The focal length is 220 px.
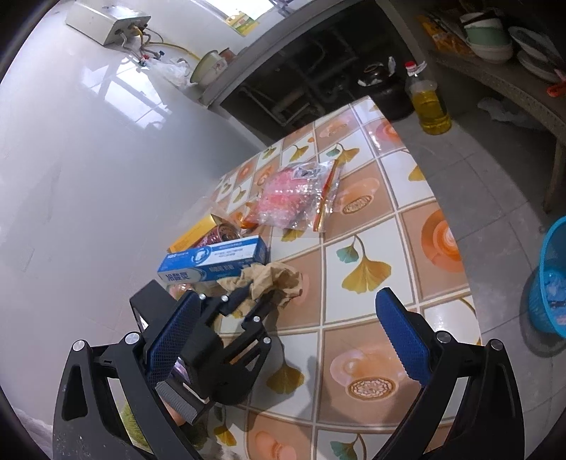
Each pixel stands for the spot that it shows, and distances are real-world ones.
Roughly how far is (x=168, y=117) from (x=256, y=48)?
1.641 feet

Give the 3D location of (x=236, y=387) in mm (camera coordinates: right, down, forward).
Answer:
(-47, 139, 157)

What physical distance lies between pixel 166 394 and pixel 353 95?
1.504 meters

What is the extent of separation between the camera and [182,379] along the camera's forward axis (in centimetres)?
12.5

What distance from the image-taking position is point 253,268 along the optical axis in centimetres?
25.4

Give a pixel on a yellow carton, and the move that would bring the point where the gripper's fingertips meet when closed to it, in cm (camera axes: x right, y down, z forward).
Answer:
(193, 232), offset (-18.3, -3.9, 25.8)

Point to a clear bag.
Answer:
(294, 196)

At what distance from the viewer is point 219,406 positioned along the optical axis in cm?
21.6

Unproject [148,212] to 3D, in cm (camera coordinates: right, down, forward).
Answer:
(-41.7, -6.3, 54.7)

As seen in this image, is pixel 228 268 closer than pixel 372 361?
No

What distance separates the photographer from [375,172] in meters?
0.252

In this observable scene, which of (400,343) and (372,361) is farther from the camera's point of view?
(372,361)

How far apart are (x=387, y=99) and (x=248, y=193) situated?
879mm

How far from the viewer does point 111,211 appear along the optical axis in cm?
44.7

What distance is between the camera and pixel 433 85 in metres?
0.584

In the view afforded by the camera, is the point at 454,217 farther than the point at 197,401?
Yes

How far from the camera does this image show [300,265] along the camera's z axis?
264 mm

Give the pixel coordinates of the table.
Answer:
[371, 219]

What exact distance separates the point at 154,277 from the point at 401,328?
0.590 m

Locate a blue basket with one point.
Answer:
[552,280]

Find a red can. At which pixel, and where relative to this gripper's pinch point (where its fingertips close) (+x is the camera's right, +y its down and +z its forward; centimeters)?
(221,234), offset (-11.3, -3.6, 22.3)

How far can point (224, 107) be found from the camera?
3.295ft
